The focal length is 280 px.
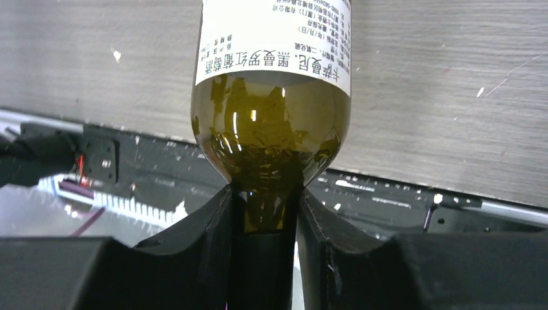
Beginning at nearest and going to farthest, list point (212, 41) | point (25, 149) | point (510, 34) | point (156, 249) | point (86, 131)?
point (156, 249), point (212, 41), point (510, 34), point (25, 149), point (86, 131)

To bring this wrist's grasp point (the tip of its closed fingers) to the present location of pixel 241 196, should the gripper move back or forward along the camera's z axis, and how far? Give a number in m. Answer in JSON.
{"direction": "back", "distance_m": 0.031}

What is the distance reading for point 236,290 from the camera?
11.1cm

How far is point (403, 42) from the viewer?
264mm

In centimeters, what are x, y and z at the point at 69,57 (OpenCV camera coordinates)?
(-29.3, -14.8, 40.3)

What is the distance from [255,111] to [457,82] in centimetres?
24.2

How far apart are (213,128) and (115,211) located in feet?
1.326

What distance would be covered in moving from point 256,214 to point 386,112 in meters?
0.219

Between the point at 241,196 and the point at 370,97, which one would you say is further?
the point at 370,97

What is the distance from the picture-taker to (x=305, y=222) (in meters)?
0.106

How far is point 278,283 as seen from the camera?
11.4 centimetres

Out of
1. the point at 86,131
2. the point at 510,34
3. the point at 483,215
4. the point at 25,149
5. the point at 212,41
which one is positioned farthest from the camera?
the point at 86,131

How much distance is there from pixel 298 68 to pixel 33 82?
0.520 metres

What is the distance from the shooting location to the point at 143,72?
1.203 feet

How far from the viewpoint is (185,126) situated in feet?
1.191

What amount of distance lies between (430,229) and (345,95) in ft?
0.785

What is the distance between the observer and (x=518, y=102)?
245 mm

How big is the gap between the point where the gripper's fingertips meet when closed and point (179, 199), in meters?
0.271

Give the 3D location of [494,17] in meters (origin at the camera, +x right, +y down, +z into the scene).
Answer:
(0.192, -0.121, 0.238)

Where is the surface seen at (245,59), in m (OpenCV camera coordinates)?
(-0.009, -0.036, 0.102)

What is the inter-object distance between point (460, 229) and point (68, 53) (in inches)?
21.51

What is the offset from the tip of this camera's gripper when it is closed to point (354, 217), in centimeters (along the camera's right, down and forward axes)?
(9.7, 4.8, 16.5)

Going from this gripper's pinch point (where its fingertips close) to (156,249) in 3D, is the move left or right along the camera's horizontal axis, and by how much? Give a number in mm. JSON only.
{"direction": "left", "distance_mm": 24}

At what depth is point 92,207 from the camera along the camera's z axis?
451 millimetres

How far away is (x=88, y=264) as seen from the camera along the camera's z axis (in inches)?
1.36

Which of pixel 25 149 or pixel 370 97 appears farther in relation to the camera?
pixel 25 149

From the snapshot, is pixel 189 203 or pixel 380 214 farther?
pixel 189 203
